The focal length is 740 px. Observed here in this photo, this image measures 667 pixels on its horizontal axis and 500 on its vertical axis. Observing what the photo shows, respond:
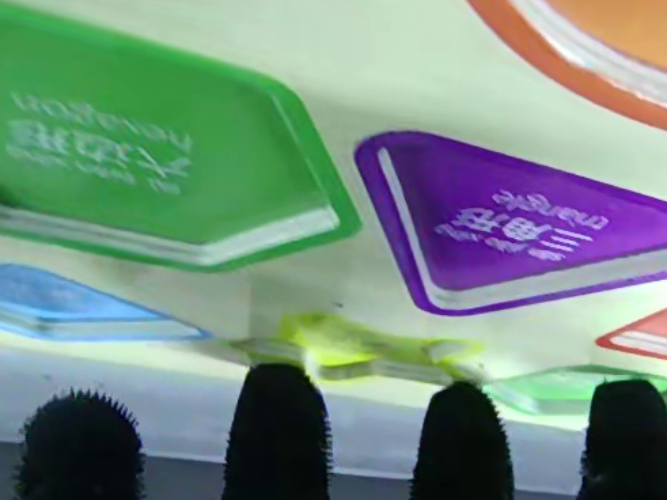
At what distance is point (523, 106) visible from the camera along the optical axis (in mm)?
63

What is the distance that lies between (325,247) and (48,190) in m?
0.031

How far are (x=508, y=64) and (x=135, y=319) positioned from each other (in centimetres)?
9.3

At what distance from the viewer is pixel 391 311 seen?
0.115 meters

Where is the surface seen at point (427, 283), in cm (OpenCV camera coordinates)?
(1.3, 0.5, 10.2)

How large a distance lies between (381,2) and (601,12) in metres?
0.016

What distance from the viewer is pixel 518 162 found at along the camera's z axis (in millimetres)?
70

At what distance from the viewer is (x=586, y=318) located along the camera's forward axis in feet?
0.352

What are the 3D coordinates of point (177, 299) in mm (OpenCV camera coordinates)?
(-23, 8, 121)

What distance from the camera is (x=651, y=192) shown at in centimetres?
7.2

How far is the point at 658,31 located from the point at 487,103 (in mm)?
15

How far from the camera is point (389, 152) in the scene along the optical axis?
72 mm

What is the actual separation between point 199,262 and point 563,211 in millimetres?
50

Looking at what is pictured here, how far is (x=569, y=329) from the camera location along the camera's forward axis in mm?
112

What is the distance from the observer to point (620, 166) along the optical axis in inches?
2.69

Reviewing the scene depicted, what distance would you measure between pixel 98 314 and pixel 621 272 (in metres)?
0.086

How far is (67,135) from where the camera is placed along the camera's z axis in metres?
0.078

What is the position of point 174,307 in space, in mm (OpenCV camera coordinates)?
(-24, 9, 124)
